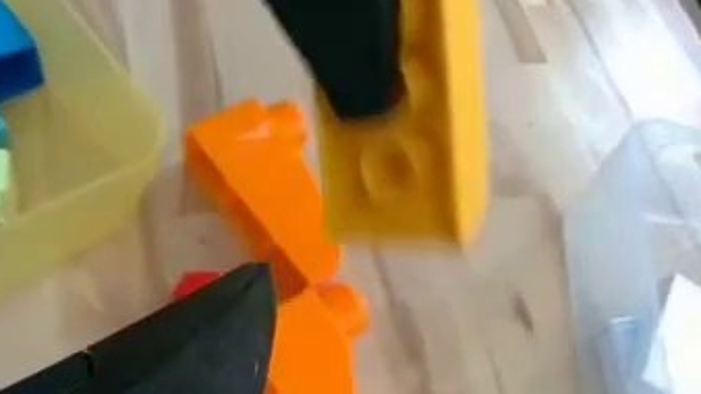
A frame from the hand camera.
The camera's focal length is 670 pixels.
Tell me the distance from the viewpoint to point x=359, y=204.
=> The depth is 139 millimeters.
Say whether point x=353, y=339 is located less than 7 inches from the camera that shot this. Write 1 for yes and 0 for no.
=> 0
